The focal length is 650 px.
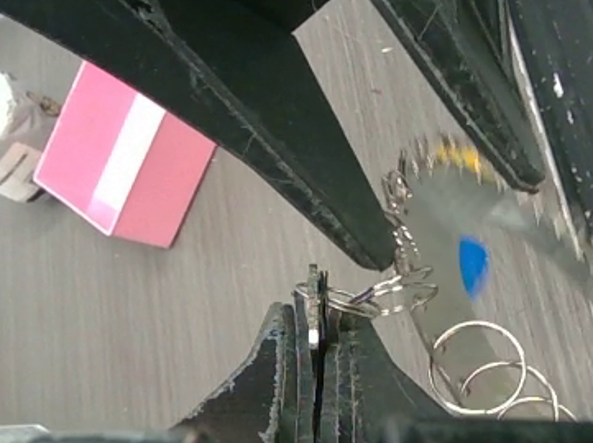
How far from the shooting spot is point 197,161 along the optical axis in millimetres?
602

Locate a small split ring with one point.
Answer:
(376, 291)

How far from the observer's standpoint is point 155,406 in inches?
23.27

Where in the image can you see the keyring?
(413, 284)

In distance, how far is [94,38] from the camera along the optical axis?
136 millimetres

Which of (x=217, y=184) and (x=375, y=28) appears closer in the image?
(x=375, y=28)

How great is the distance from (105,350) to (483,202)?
40.6cm

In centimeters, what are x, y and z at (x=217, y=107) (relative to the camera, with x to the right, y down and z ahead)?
(-1.7, -2.5, 14.1)

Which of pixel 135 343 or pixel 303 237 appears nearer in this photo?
pixel 303 237

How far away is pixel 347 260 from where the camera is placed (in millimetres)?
497

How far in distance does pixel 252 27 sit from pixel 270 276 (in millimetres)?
383

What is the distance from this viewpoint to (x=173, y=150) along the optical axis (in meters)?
0.576

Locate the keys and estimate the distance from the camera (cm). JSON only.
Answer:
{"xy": [496, 209], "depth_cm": 43.1}

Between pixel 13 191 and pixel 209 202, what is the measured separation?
0.238m

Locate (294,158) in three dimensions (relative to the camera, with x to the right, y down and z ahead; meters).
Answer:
(0.000, -0.014, 0.145)

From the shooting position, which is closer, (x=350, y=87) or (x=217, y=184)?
(x=350, y=87)

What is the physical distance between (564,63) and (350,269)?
0.211 metres

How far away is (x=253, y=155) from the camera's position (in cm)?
14.4

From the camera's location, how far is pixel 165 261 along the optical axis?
2.044ft

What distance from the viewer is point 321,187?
146 mm
